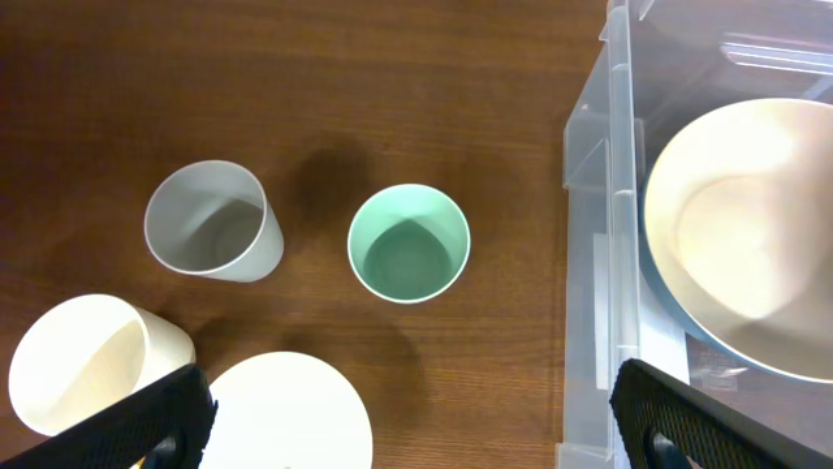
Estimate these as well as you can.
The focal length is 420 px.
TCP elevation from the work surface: 24 cm.
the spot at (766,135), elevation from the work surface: 7 cm.
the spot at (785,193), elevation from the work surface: 3 cm.
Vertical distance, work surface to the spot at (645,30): 11 cm.
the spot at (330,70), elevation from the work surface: 0 cm.
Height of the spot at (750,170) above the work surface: 3 cm.
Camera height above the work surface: 34 cm.
